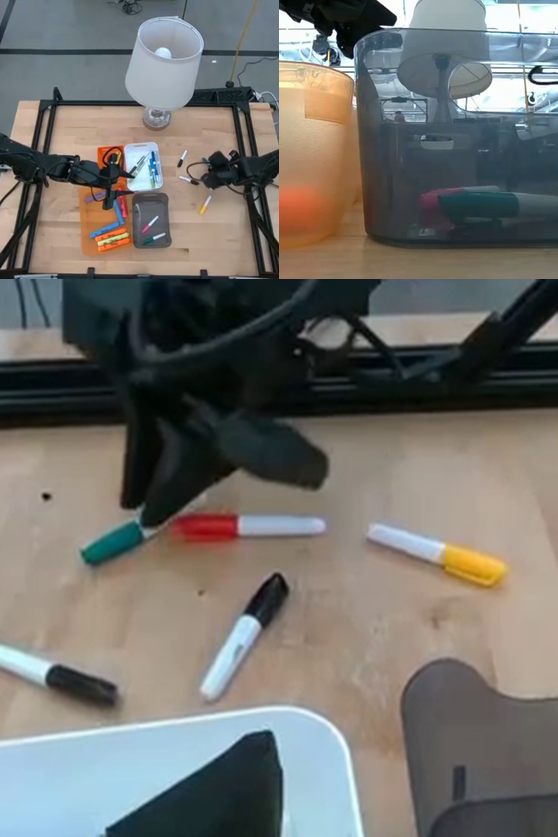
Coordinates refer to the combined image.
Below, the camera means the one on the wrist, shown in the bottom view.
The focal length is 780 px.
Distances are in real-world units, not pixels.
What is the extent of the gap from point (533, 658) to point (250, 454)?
0.555 feet

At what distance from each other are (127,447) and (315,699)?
7.31 inches

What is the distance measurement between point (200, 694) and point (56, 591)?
121 millimetres

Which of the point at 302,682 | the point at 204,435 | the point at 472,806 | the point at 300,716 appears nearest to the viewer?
the point at 300,716

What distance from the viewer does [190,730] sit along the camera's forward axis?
0.260 metres

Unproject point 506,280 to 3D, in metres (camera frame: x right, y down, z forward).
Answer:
(0.840, -1.017, 2.847)

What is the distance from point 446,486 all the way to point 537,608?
0.404ft

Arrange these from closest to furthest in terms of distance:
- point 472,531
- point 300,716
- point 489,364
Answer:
point 300,716, point 472,531, point 489,364

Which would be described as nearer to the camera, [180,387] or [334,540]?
[180,387]

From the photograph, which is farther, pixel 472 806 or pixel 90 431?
pixel 90 431

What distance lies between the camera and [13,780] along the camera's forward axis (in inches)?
10.56

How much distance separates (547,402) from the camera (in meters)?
0.556

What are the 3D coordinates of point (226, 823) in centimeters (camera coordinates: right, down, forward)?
(-0.5, 2.7, 7.8)

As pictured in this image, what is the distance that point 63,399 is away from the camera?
0.591m

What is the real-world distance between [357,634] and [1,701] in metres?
0.177

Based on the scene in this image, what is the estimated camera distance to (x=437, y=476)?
0.501 metres

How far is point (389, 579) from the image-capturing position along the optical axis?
42.7cm

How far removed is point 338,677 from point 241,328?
17.1cm

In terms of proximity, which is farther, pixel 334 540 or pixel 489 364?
pixel 489 364

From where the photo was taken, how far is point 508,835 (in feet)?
0.961

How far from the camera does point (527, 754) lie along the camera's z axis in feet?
0.947

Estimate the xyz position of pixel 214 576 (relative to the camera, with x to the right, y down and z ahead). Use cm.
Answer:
(-3.5, 1.1, 44.4)

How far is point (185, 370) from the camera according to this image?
1.290ft
